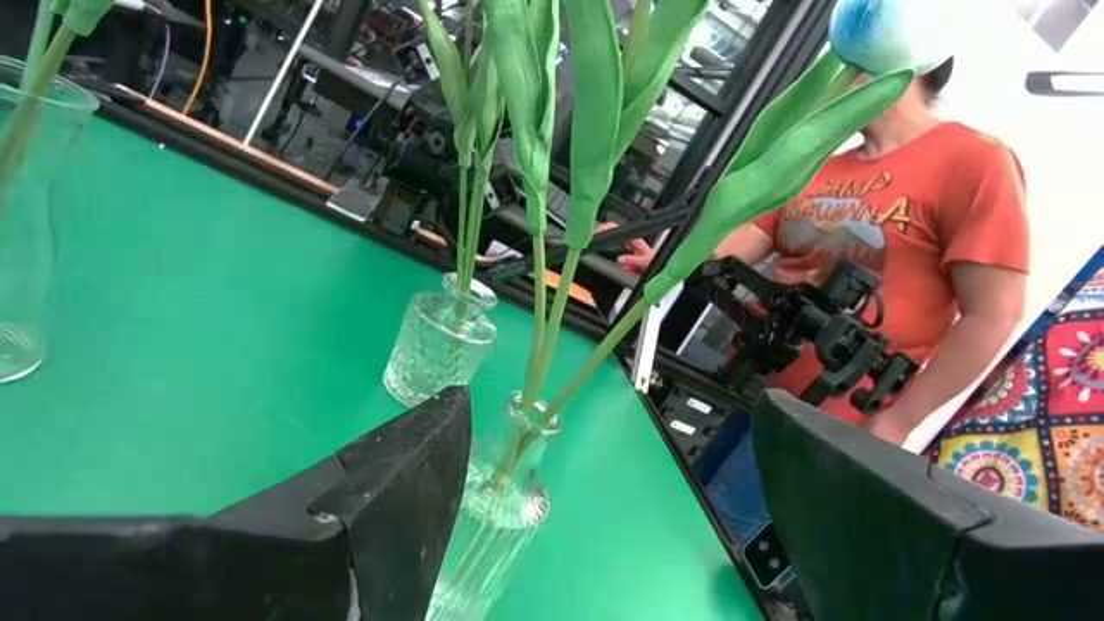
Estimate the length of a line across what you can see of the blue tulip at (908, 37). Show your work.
Physical size ≈ 3.0 cm
Edge pixels: (830, 37), (951, 37)
Size in the image = 951 - 830 = 121 px
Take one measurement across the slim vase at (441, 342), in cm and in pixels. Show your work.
Physical size ≈ 6.9 cm
Edge pixels: (401, 329), (484, 358)
Size in the image = √((484 - 401)² + (358 - 329)²) = 88 px
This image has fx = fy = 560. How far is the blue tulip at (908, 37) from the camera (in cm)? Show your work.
Depth = focal length × physical size / size in the image = 560 × 3.0 / 121 = 13.9 cm
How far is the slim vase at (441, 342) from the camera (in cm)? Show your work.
Depth = focal length × physical size / size in the image = 560 × 6.9 / 88 = 43.9 cm
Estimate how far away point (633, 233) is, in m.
0.796
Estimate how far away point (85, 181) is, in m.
0.479
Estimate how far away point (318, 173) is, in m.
0.819
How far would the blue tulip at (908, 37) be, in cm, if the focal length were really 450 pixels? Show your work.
Depth = focal length × physical size / size in the image = 450 × 3.0 / 121 = 11.2 cm
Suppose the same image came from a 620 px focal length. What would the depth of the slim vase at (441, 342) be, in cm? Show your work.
Depth = focal length × physical size / size in the image = 620 × 6.9 / 88 = 48.6 cm
